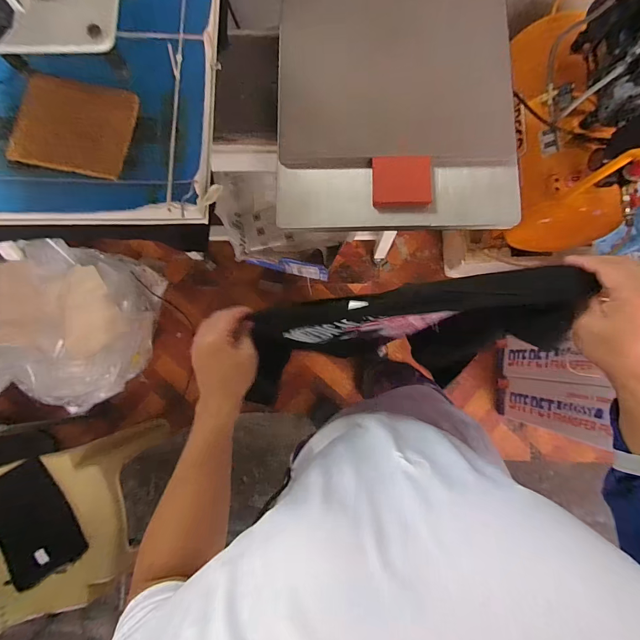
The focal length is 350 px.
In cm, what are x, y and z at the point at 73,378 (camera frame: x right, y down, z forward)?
(-83.1, 19.8, 117.4)

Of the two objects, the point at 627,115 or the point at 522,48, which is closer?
the point at 627,115

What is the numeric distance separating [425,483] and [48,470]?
1.167 m

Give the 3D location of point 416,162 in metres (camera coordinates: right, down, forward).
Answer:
(0.160, -0.262, 0.580)

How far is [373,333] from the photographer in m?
0.704

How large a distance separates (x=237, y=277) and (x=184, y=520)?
4.312ft

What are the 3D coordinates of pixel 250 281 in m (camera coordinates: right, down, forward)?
(-0.333, -0.183, 1.658)

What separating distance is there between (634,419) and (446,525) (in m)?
0.236

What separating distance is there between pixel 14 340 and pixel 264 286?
0.982m

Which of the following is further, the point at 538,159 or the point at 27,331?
the point at 27,331

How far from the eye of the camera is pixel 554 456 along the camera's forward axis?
1379 millimetres

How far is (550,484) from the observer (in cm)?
139.1

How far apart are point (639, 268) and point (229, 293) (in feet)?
4.884

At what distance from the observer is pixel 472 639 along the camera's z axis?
17.4 cm

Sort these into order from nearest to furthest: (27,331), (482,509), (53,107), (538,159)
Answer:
1. (482,509)
2. (53,107)
3. (538,159)
4. (27,331)

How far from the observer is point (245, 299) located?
1.661m

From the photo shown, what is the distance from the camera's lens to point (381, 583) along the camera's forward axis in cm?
21.3

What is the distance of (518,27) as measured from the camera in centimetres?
111.5

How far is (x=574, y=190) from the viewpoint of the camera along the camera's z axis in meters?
0.913

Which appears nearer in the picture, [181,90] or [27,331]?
[181,90]

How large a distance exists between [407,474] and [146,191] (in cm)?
51.4

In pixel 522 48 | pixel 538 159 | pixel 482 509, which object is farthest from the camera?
pixel 522 48

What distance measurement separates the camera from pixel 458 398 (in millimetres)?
1434
